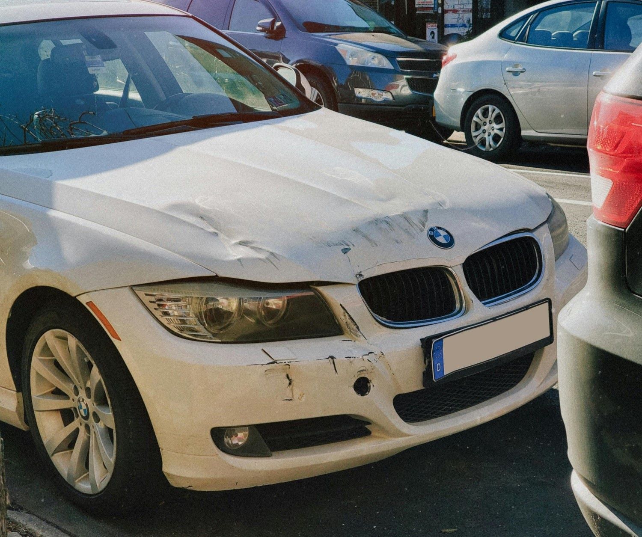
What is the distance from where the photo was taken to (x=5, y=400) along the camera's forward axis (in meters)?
3.16

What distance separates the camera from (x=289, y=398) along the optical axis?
252 centimetres

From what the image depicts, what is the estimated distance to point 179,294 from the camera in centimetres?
255

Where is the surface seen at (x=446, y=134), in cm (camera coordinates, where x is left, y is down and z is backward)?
(-144, -154, -1033)

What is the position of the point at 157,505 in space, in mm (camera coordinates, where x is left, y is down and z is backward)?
(537, 779, -2951)

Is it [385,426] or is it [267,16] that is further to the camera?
[267,16]

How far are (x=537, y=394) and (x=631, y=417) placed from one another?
127cm

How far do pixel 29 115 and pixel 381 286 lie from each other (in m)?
1.64

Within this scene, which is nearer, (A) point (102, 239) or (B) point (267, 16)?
(A) point (102, 239)

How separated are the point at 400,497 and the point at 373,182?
1.07 metres

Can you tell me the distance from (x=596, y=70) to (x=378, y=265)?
19.3 ft

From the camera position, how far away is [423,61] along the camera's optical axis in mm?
9492

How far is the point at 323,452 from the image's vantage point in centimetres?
263

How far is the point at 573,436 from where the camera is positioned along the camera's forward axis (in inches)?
77.3

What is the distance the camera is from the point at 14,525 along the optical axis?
281 centimetres

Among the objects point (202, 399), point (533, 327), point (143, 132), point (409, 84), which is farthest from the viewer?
point (409, 84)

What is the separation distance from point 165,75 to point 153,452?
6.45 ft

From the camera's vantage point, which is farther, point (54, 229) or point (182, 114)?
point (182, 114)

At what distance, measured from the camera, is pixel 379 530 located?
2.78 meters

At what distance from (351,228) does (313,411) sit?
0.59 meters

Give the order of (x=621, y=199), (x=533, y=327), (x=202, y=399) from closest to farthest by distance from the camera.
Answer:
(x=621, y=199)
(x=202, y=399)
(x=533, y=327)

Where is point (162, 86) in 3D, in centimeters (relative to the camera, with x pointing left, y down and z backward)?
(70, -80, -397)

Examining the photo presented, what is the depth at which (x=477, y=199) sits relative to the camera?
3143 mm
